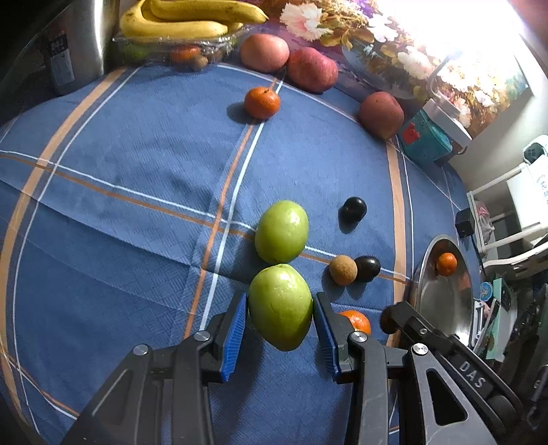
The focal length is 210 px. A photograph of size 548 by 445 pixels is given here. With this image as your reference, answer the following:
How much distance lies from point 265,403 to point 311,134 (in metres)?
0.283

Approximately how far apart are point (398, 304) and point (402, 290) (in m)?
0.079

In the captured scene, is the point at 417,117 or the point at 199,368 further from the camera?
the point at 417,117

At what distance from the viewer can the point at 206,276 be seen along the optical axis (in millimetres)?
148

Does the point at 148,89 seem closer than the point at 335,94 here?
Yes

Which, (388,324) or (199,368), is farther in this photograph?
(388,324)

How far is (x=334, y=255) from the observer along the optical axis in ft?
0.636

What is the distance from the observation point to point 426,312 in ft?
0.764

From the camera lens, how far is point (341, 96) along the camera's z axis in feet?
0.957

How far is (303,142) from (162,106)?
165 millimetres

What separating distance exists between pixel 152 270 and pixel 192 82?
22.5 centimetres

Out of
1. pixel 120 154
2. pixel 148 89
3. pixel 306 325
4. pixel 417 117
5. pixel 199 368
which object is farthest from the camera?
pixel 417 117

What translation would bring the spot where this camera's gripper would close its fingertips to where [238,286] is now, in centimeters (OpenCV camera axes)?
(-2.9, 0.0, 2.4)

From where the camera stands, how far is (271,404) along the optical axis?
13.6 centimetres

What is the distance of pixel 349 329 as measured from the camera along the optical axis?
8.1cm

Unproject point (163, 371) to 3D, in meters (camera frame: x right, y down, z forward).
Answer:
(-0.043, 0.050, 0.060)

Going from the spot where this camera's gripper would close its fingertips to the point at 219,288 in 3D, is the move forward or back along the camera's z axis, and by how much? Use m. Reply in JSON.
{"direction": "forward", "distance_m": 0.019}

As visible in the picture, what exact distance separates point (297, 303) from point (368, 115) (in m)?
0.297

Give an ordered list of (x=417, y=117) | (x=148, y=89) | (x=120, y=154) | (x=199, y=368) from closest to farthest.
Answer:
1. (x=199, y=368)
2. (x=120, y=154)
3. (x=148, y=89)
4. (x=417, y=117)

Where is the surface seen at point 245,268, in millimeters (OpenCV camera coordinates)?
(-24, 21, 160)

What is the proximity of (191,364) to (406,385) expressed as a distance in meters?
0.078

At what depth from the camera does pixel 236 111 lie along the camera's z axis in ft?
0.652

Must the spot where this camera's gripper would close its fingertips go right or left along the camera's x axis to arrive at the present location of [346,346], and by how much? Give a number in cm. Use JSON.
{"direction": "right", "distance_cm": 2.6}

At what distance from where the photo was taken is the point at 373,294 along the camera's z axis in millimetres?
200

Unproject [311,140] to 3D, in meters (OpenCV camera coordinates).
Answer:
(0.040, -0.117, 0.223)

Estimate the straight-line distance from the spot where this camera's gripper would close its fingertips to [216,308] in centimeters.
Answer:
4.9

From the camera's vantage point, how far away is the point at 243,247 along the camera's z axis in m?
0.164
